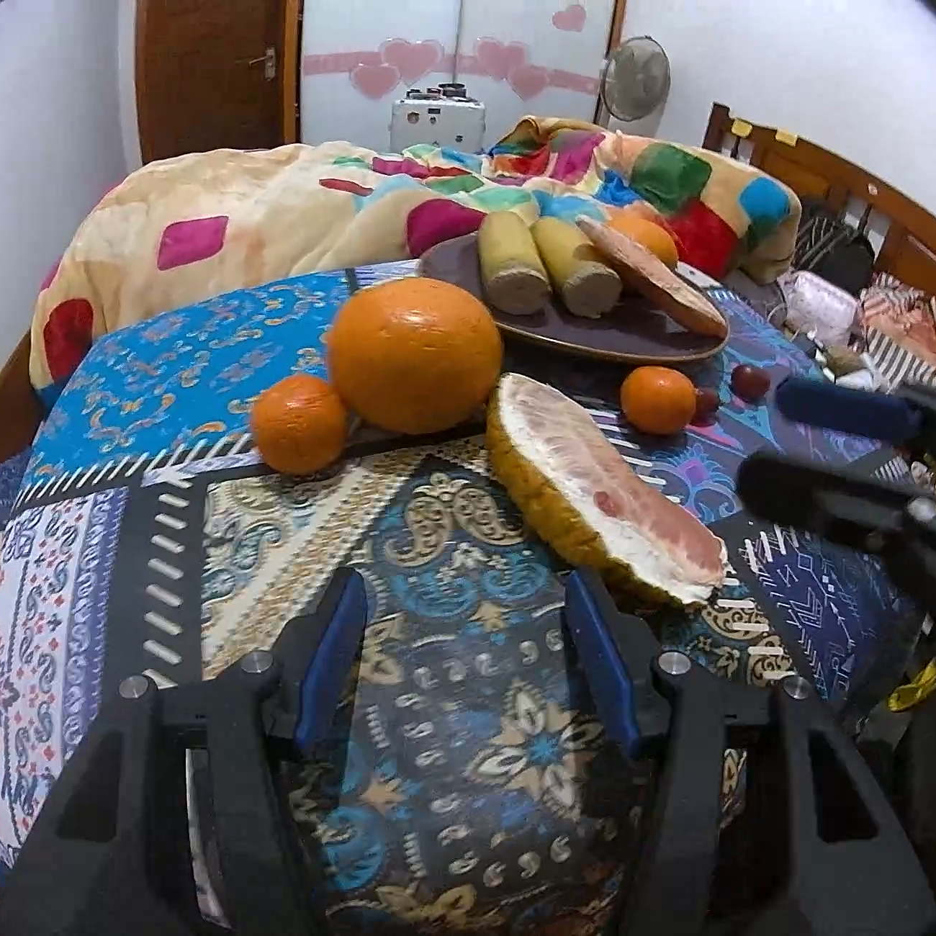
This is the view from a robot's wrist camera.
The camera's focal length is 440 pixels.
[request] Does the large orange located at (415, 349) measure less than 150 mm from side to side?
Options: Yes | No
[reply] Yes
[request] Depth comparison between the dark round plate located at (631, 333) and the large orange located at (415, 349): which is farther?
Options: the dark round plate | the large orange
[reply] the dark round plate
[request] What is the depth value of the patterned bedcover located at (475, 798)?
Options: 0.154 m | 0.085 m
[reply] 0.085 m
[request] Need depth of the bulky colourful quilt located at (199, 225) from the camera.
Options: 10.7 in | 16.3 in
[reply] 16.3 in
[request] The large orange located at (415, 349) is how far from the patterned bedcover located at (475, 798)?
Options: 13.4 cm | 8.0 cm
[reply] 13.4 cm
